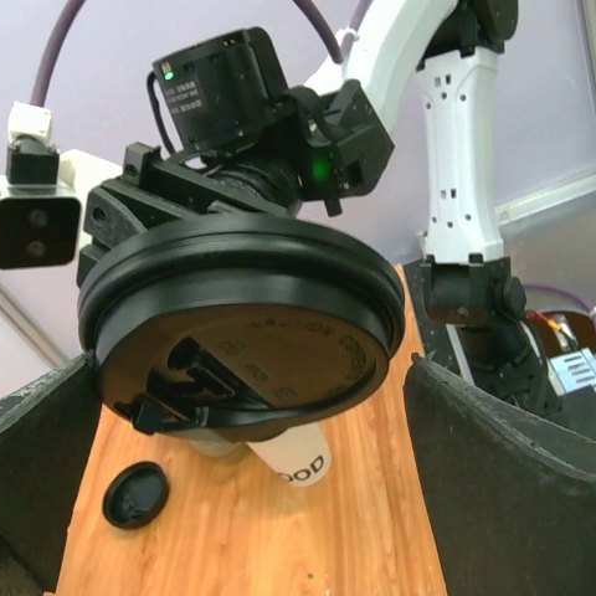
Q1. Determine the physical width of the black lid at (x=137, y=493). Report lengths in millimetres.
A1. 90 mm

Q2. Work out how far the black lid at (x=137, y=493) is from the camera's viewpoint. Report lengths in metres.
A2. 0.704 m

